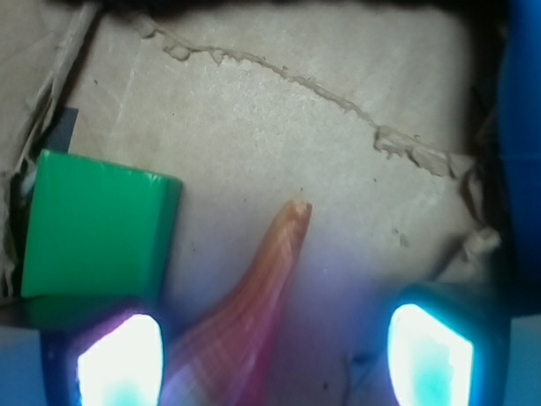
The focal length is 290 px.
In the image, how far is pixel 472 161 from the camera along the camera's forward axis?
0.248 ft

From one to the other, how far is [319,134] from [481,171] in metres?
0.04

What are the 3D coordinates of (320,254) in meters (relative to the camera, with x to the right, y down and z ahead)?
(0.013, 0.013, 0.075)

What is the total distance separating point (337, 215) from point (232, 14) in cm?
5.8

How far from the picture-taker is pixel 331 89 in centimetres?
7.5

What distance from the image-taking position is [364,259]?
0.07 m

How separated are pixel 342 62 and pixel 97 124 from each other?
0.07 m

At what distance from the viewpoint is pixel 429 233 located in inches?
2.98

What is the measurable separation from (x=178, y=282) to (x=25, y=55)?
0.07 meters

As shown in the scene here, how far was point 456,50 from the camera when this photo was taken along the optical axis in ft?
0.25

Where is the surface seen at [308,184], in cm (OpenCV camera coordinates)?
(1.0, -0.5, 7.5)

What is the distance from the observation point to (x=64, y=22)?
7.0 cm

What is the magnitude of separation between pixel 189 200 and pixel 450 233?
0.225ft

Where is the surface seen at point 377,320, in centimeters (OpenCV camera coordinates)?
(2.8, 3.1, 7.5)

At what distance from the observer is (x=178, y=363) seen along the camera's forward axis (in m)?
0.07

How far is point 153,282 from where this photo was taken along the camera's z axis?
0.221 feet

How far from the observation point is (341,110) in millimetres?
75

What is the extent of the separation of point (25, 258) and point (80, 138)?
0.03 meters
